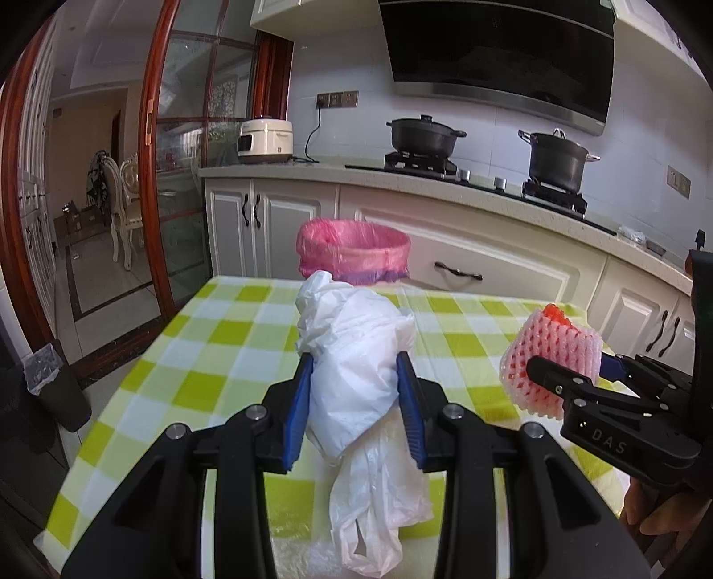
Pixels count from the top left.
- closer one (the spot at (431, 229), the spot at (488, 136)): The spot at (431, 229)
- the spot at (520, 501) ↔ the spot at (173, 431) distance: 3.9 inches
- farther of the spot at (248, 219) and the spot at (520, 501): The spot at (248, 219)
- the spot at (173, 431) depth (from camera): 2.4 inches
